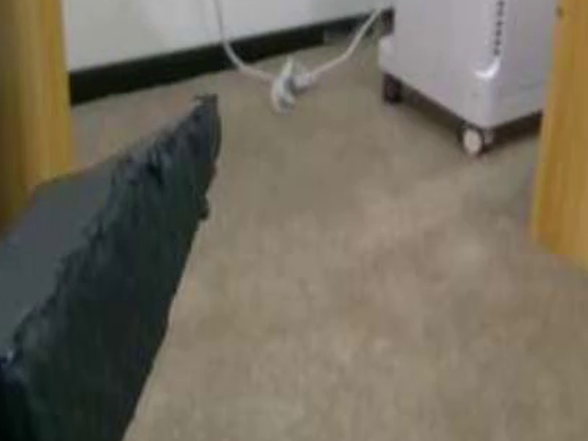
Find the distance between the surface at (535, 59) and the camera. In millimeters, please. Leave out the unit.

1309

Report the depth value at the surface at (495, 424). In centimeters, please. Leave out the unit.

80.9

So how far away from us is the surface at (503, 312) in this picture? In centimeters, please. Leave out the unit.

96.6

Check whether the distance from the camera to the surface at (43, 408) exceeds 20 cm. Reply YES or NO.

NO

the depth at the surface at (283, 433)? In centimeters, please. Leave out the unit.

81.3

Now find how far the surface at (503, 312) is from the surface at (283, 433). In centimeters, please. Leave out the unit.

34.6

